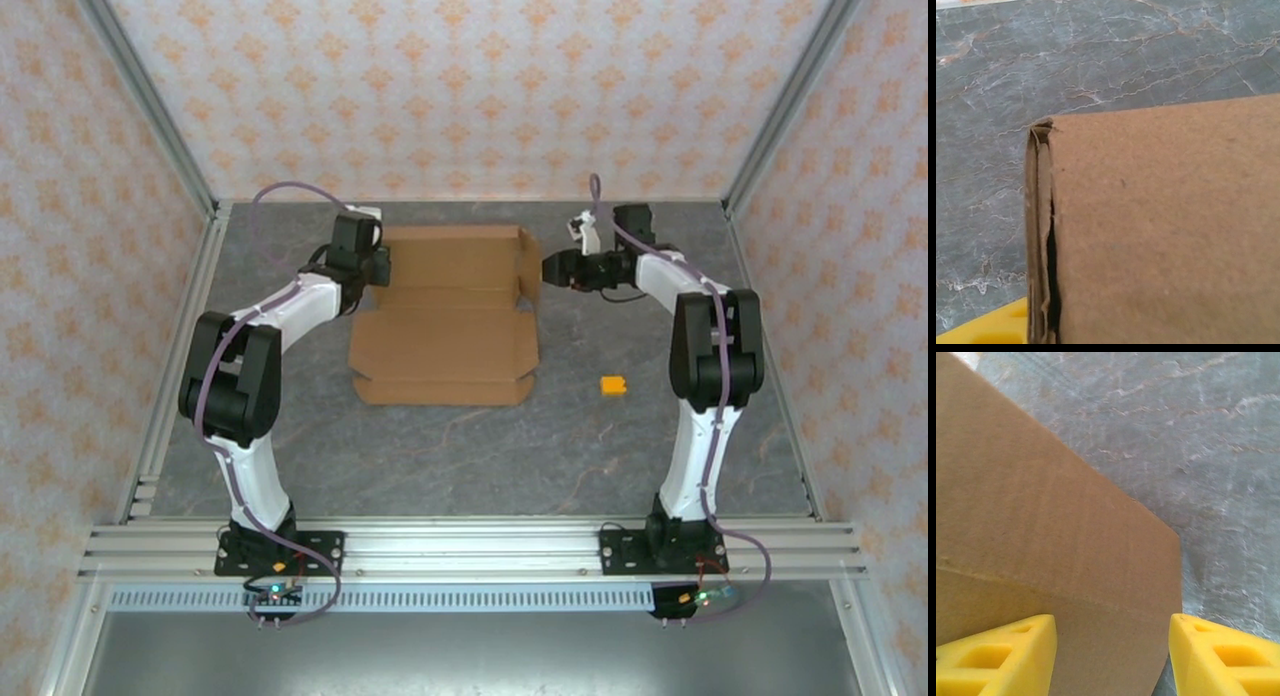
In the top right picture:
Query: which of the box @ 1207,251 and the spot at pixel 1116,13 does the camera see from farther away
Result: The spot at pixel 1116,13, it's more distant.
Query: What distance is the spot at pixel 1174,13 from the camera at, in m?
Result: Roughly 0.284 m.
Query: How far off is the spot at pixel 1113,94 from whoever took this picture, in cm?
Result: 25.1 cm.
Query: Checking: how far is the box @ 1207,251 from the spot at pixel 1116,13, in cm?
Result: I get 26.0 cm.
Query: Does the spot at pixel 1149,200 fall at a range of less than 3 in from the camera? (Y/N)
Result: Y
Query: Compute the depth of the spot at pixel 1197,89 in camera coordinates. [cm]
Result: Around 25.5 cm.
